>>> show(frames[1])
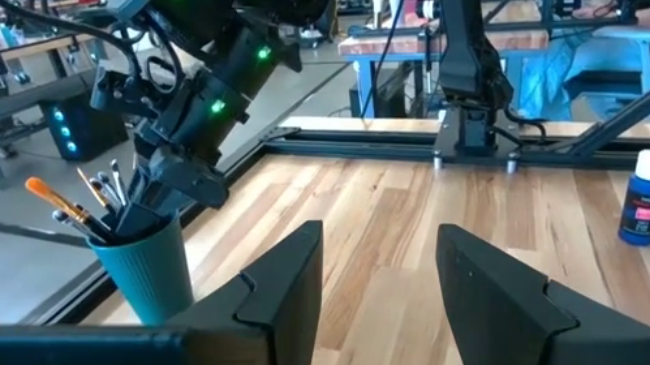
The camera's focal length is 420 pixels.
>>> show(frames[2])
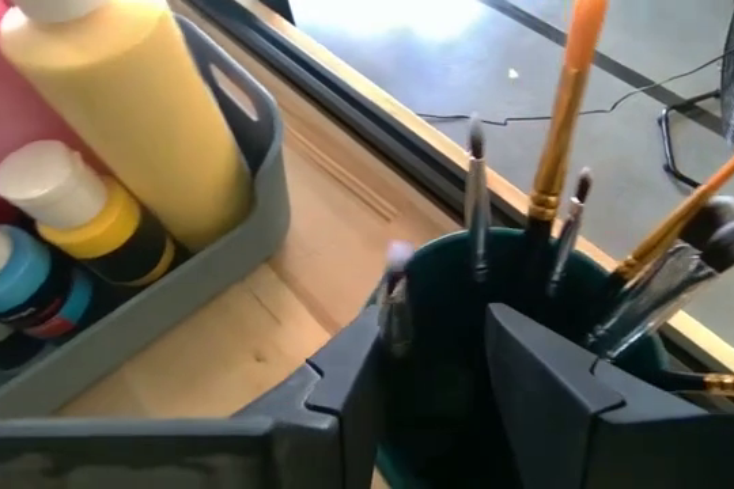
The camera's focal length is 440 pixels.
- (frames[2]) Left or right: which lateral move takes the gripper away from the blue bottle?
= right
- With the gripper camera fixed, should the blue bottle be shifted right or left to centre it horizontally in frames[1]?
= left
